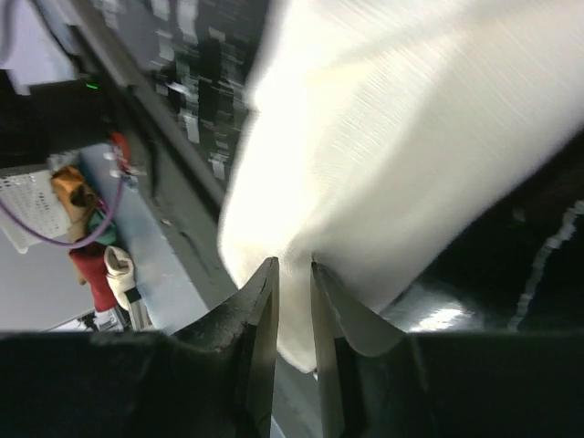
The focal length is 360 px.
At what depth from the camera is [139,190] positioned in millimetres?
385

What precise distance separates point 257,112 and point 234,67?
2.8cm

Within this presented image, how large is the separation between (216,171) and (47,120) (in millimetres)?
191

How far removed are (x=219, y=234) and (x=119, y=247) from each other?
0.47 meters

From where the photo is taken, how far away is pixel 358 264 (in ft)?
0.48

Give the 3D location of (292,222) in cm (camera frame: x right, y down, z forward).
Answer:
(-0.1, 0.0, 16.1)

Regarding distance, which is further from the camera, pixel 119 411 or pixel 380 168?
pixel 380 168

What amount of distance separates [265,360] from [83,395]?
0.205ft

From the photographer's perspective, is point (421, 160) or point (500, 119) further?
point (421, 160)

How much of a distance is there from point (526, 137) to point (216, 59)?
148 mm

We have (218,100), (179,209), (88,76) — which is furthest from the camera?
(88,76)

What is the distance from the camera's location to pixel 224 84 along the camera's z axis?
182 millimetres

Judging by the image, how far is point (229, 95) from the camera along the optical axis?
18.2 centimetres

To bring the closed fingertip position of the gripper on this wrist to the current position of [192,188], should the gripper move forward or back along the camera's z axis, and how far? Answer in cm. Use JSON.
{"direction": "forward", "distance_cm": 11.6}

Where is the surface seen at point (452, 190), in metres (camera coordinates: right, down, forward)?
(0.046, -0.010, 0.105)

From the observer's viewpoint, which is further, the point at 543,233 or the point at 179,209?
the point at 179,209

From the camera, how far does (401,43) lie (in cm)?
9.9

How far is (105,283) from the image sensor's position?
2.262 ft

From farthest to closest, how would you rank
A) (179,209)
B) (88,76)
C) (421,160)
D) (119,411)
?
(88,76)
(179,209)
(421,160)
(119,411)

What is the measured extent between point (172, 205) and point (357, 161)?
0.757ft

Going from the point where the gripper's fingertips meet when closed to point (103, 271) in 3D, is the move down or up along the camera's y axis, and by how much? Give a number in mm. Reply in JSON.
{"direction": "down", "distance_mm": 70}

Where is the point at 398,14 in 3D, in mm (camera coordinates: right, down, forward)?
(28, -56, 96)

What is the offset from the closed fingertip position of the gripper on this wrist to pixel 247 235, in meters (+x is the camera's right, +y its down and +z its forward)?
(-0.024, -0.012, 0.046)

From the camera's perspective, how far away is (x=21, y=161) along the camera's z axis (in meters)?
0.29

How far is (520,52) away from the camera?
0.08m

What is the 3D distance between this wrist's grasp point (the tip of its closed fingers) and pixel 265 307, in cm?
5.4

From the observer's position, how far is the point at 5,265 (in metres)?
0.85
